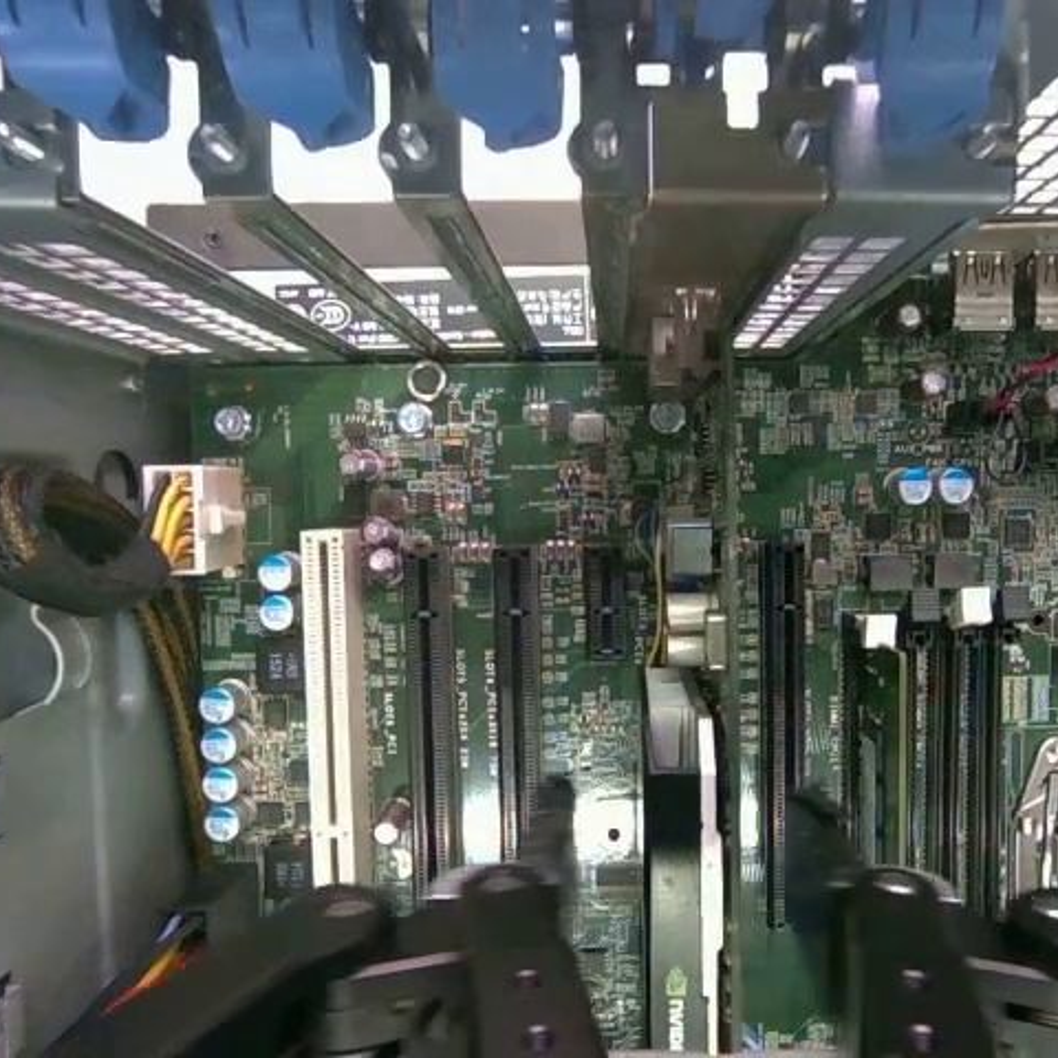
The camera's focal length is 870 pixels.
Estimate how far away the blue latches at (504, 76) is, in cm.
8.2
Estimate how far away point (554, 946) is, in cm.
9.1
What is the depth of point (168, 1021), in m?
0.08
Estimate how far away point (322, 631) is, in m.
0.19
